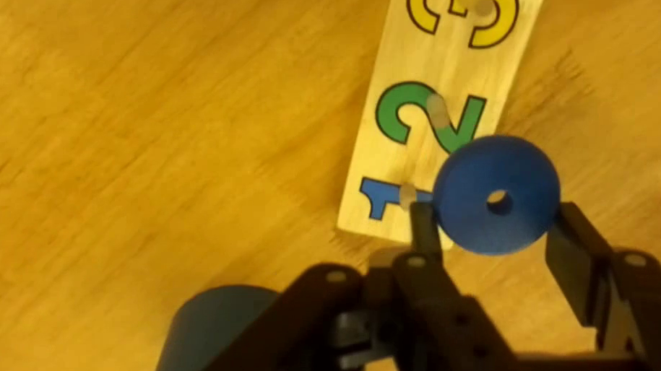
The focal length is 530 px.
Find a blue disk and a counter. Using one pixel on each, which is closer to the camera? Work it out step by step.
Blue disk: at (472, 197), depth ~ 16.4 cm
Counter: at (157, 98), depth ~ 21.6 cm
Compare the depths: 16.4 < 21.6
Answer: blue disk
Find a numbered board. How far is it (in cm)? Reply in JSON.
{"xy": [458, 65], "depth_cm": 21.4}
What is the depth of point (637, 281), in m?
0.119
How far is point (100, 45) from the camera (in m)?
0.205
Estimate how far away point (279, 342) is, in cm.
9.6
